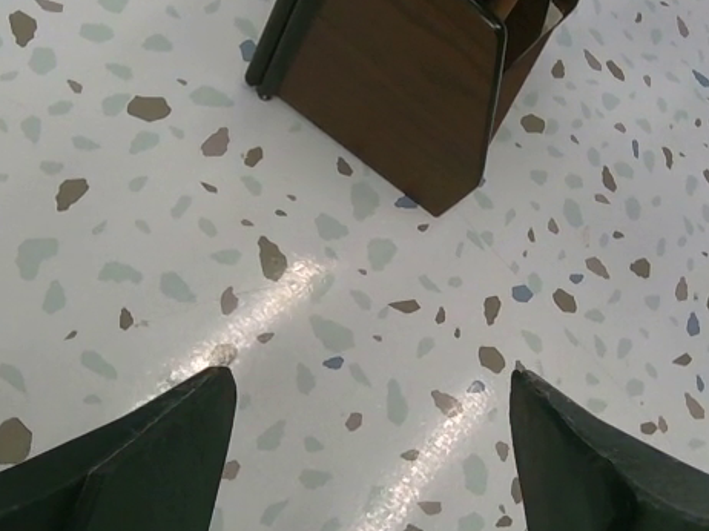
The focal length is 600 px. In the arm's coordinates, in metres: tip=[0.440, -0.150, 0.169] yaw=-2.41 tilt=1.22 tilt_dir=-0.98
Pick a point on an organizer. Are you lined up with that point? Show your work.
Organizer: pixel (378, 46)
Going straight down, the gripper lands at: (262, 438)
Gap right in the image: about 0.026 m
Gap up in the image: about 0.169 m
Image right, in the arm's axes = (cos(yaw), sin(yaw)) = (cos(-2.41), sin(-2.41)) = (-0.744, -0.668)
Image up, in the arm's axes = (-sin(yaw), cos(yaw)) = (0.668, -0.744)
Move = gap right * image right + gap up * image up = 0.026 * (-0.744, -0.668) + 0.169 * (0.668, -0.744) = (0.094, -0.143) m
New position = tip + move = (0.440, -0.150) + (0.094, -0.143) = (0.534, -0.293) m
Length of the move = sqrt(0.094^2 + (-0.143)^2) = 0.171 m
Lined up (within 0.02 m)? 0.171 >= 0.02, so no
